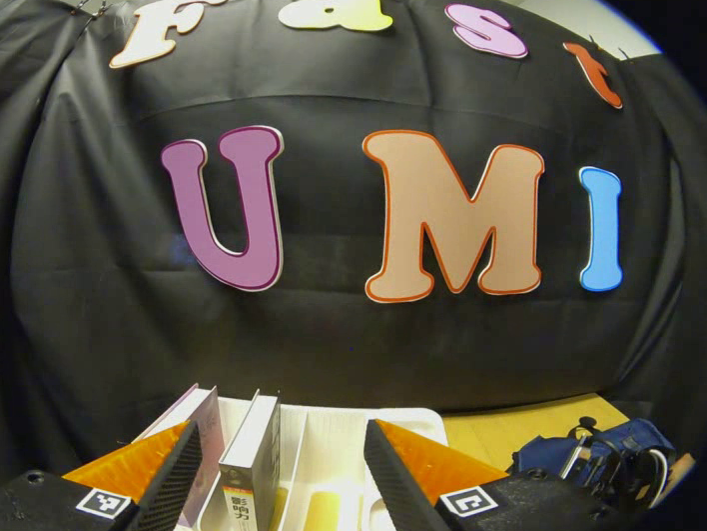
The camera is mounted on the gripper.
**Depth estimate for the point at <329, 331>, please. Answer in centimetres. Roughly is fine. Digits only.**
58

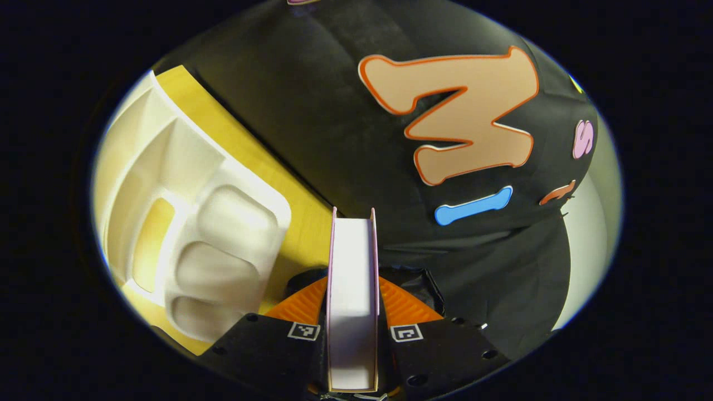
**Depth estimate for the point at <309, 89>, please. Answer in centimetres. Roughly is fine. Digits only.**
23

